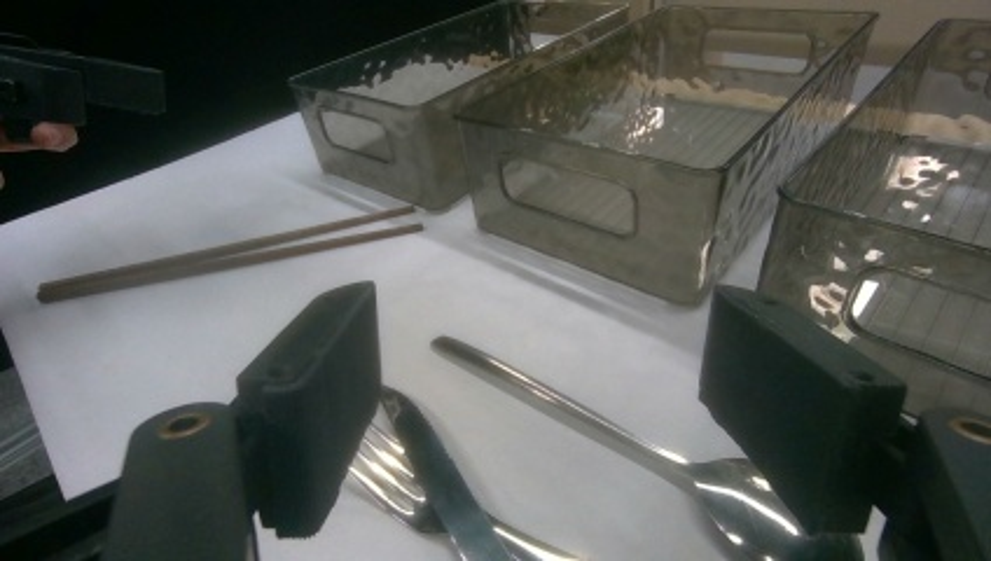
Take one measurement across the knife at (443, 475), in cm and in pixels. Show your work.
Physical size ~ 1.3 cm
Endpoints: (423, 487), (455, 468)
Size in the image = sqrt((455 - 423)**2 + (487 - 468)**2) = 37 px
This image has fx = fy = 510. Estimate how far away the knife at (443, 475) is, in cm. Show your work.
Depth = focal length * physical size / size in the image = 510 * 1.3 / 37 = 17.9 cm
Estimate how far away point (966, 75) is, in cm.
32.2
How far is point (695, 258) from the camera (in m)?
0.23
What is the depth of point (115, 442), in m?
0.23
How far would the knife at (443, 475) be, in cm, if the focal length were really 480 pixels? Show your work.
Depth = focal length * physical size / size in the image = 480 * 1.3 / 37 = 16.9 cm
